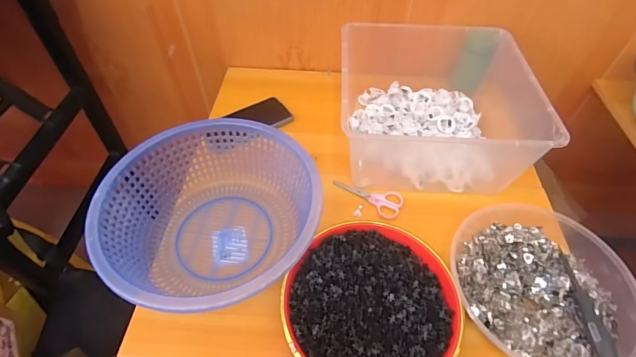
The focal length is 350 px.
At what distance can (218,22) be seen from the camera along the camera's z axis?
71.4 centimetres

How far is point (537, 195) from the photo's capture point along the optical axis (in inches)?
22.51

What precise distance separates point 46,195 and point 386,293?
43.19 inches

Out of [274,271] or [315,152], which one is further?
[315,152]

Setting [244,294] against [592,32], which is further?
[592,32]

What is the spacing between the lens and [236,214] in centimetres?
54.5

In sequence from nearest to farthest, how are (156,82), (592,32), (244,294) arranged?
1. (244,294)
2. (592,32)
3. (156,82)

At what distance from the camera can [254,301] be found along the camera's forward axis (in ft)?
1.46

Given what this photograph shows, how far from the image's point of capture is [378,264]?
1.522ft

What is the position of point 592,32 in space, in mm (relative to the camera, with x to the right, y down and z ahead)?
(546, -292, 699)

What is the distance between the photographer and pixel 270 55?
775 millimetres

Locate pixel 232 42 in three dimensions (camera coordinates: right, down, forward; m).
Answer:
(-0.185, -0.292, 0.754)

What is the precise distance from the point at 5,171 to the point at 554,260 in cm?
85.7

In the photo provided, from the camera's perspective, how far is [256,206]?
551 mm

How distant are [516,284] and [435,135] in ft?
0.86

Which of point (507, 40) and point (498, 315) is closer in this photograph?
point (498, 315)

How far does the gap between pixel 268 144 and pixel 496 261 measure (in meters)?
0.36

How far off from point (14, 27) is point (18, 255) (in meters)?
0.51

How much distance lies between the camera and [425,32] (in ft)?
2.17

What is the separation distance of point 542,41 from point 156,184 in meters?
0.79

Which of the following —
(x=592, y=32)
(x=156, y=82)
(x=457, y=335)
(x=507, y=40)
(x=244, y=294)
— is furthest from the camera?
(x=156, y=82)

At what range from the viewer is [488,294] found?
1.499ft

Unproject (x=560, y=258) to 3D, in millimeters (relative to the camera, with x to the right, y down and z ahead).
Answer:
(333, 109, 482)
